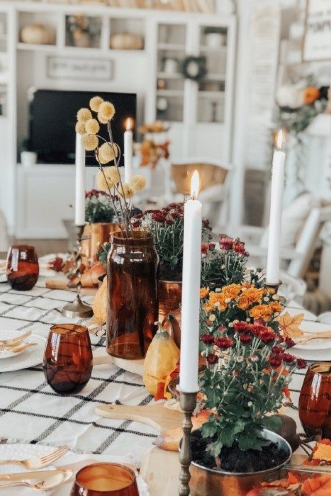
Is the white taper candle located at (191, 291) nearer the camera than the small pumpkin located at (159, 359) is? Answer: yes
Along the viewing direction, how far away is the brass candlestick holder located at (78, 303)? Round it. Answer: It's 2.1 m away.
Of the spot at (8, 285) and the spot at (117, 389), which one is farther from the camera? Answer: The farther one is the spot at (8, 285).
